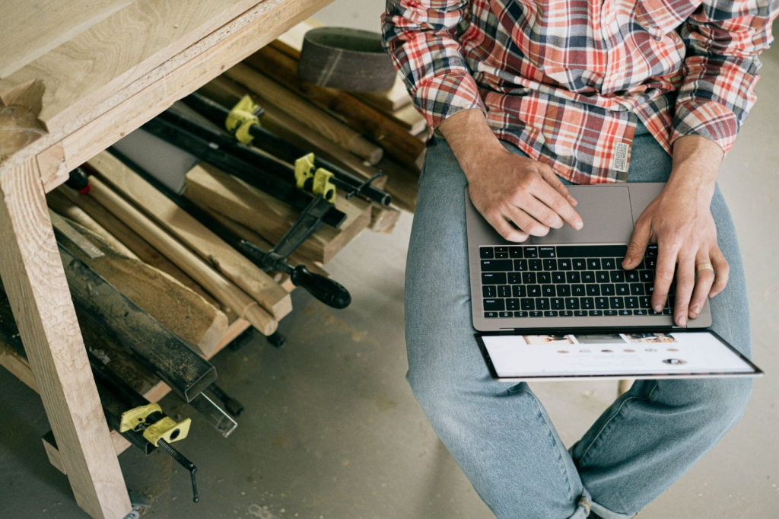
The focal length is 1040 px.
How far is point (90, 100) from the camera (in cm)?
115.4
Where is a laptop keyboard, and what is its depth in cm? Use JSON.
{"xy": [566, 281], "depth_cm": 134.4}
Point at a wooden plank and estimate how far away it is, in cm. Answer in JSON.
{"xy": [195, 236], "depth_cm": 168.8}
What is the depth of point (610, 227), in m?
1.376
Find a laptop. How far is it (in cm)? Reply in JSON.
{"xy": [585, 300], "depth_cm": 133.3}
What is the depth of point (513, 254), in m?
1.360
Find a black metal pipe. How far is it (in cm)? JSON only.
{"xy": [286, 150], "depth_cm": 178.6}
